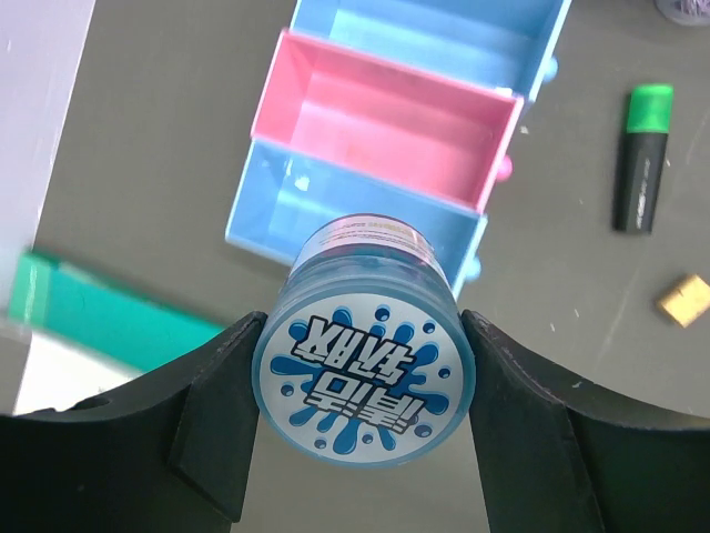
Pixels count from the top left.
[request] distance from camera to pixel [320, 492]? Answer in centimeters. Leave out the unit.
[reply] 38.5
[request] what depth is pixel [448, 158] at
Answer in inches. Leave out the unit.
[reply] 13.6
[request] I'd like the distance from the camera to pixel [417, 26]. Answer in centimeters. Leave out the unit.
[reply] 34.2
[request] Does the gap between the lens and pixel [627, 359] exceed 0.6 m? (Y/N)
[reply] N
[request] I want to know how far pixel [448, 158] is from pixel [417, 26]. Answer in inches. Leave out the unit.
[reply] 4.2
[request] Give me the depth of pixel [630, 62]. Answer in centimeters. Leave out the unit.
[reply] 32.0
